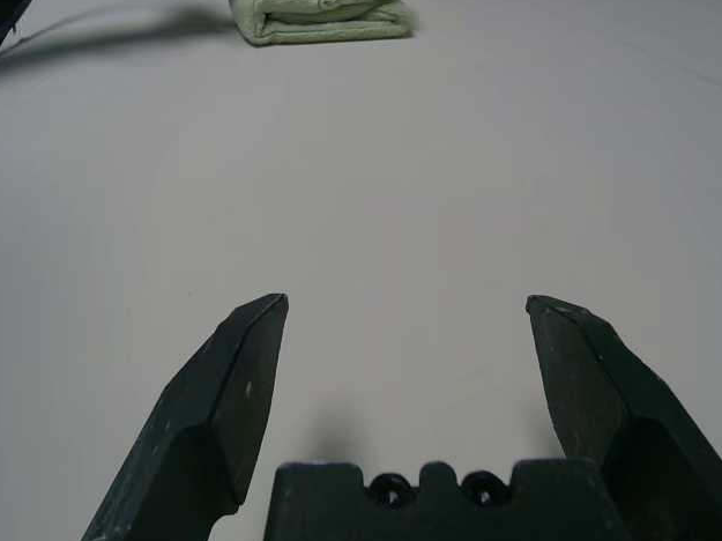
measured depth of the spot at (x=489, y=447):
15.1 cm
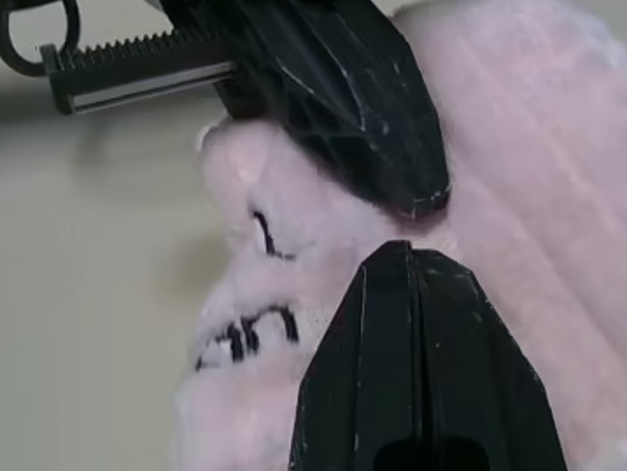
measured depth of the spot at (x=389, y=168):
14.6 cm
